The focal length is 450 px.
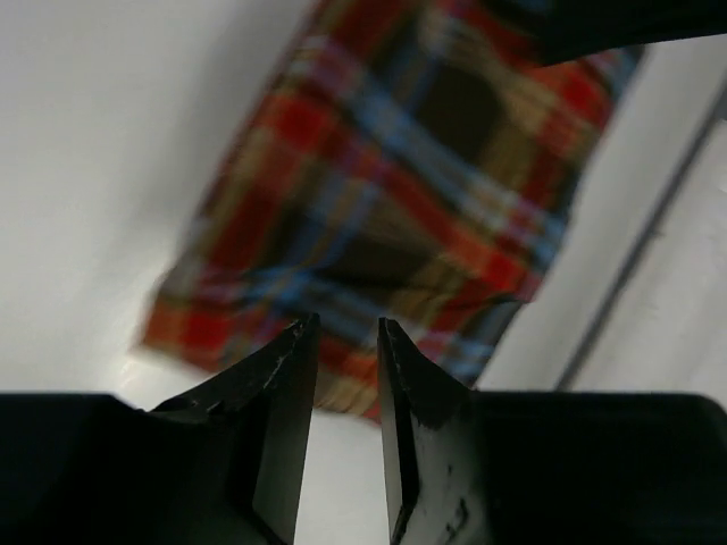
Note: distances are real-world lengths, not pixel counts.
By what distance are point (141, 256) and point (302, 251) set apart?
0.382 feet

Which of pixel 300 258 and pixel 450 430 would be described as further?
pixel 300 258

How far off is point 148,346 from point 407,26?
204 millimetres

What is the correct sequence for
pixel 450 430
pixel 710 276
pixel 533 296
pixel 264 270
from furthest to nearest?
pixel 710 276
pixel 533 296
pixel 264 270
pixel 450 430

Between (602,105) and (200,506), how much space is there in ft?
0.895

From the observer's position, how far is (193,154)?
0.263 meters

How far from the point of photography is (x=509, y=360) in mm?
367

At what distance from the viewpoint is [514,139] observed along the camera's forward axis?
0.238 meters

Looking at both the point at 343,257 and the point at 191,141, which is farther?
the point at 191,141

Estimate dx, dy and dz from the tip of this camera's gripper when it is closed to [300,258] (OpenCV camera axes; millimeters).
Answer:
(-25, -26, 68)

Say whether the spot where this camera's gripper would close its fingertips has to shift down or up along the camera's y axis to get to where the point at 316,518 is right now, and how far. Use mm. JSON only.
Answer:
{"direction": "down", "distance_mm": 172}

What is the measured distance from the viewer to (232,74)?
0.853ft

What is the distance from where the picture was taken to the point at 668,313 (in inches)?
15.83

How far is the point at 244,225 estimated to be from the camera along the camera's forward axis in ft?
0.679

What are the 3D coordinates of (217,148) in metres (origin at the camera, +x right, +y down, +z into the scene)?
(-0.088, -0.077, 0.267)

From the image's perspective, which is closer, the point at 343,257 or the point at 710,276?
the point at 343,257

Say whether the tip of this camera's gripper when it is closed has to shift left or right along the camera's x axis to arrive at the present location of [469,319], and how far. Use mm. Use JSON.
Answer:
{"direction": "right", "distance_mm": 64}

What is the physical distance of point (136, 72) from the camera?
0.806 ft

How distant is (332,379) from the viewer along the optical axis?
0.245 m

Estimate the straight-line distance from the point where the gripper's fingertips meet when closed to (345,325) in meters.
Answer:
0.089

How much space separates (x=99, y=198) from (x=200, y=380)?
0.422 feet

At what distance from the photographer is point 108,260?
262 mm

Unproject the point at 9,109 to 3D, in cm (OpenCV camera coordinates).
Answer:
(-18.7, -8.8, 23.3)

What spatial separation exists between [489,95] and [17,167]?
25.7cm

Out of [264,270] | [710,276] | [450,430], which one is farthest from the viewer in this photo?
[710,276]

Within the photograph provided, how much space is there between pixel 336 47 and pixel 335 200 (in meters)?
0.071

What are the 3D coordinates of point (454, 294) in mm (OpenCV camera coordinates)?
(48, 10, 237)
